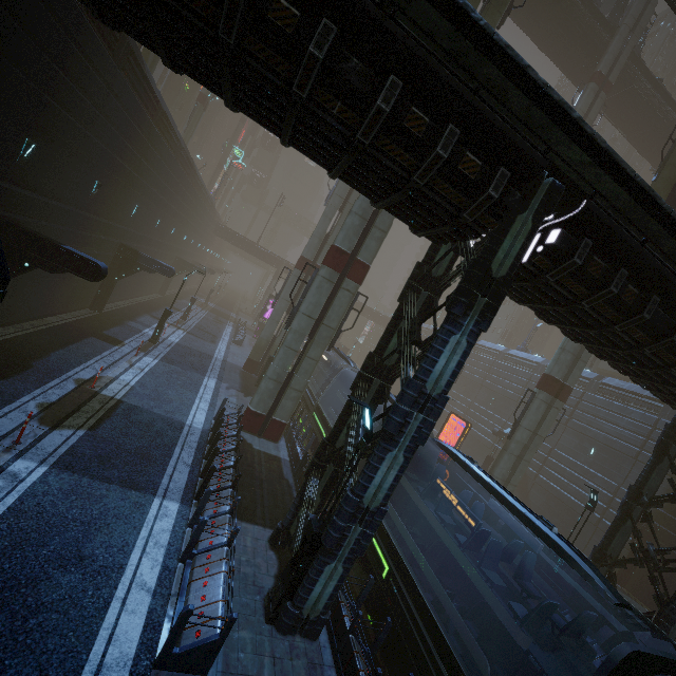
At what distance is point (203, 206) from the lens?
132 feet

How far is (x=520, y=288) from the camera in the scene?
9180 millimetres

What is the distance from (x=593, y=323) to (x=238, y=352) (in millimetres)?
28176

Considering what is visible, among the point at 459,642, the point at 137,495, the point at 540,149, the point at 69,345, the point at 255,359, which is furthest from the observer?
the point at 255,359

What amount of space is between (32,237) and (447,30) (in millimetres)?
13238

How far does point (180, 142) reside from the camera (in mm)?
24891

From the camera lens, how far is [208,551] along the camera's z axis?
27.5 ft

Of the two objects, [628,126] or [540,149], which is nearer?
[540,149]

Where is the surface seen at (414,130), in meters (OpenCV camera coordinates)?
(1.39, -3.76, 6.13)

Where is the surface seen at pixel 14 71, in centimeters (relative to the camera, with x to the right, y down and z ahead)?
(-905, -745, 945)

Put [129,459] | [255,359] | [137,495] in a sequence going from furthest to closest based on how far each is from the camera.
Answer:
[255,359] > [129,459] > [137,495]

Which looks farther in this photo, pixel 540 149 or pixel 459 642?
pixel 459 642

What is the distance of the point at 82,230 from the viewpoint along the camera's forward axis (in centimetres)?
1747

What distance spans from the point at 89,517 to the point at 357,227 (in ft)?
47.4

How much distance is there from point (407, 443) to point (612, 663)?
177 inches

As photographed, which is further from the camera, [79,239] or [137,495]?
[79,239]

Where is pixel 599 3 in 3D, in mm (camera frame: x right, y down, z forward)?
(23396, -29919, 30250)

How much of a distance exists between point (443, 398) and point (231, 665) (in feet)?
22.7

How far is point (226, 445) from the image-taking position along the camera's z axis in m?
13.6

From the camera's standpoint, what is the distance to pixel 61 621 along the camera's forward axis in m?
6.05

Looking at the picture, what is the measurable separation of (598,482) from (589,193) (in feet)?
95.7

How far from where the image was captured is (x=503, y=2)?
1612 centimetres

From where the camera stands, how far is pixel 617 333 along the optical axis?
359 inches
